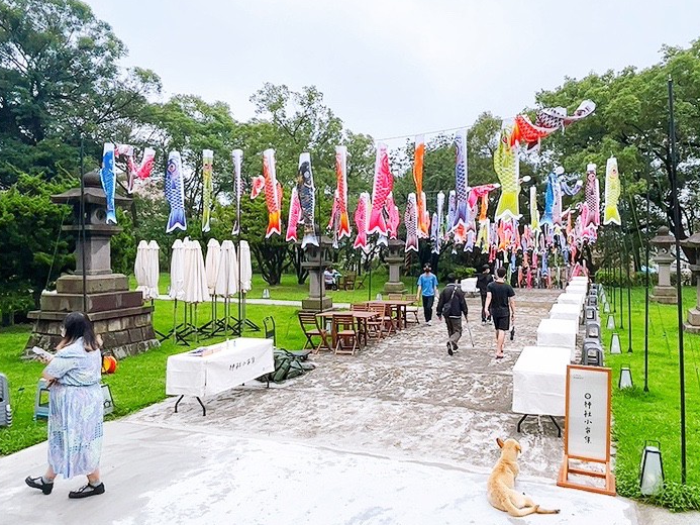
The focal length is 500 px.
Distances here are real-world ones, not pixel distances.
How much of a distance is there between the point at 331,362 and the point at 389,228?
11.5 metres

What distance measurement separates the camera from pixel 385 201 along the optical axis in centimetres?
1434

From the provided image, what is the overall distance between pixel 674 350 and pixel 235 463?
1015 centimetres

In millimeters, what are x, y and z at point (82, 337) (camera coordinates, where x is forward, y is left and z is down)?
(4025, 2219, 624)

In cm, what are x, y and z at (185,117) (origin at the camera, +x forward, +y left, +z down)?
(3348, 1115, -978)

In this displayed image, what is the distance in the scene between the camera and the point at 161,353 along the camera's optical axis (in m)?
10.7

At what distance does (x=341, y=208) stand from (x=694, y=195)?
27122 mm

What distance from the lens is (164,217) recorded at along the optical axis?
104 feet

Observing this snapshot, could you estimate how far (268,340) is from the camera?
25.6 feet

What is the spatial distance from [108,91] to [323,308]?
26459 mm

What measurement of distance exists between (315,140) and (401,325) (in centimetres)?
1955

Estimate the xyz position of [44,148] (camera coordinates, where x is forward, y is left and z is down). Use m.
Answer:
(30.36, 19.04, -7.09)

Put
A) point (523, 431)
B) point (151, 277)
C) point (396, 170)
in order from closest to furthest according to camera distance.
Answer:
1. point (523, 431)
2. point (151, 277)
3. point (396, 170)

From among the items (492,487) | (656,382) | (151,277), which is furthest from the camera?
(151,277)

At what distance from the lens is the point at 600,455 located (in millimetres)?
4660

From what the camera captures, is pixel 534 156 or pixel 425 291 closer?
pixel 425 291

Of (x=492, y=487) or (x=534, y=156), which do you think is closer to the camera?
(x=492, y=487)

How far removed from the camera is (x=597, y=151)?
89.2 feet

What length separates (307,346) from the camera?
11461mm

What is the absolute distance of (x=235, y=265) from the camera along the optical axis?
1173cm

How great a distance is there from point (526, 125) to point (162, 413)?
738 cm

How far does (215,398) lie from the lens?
741cm
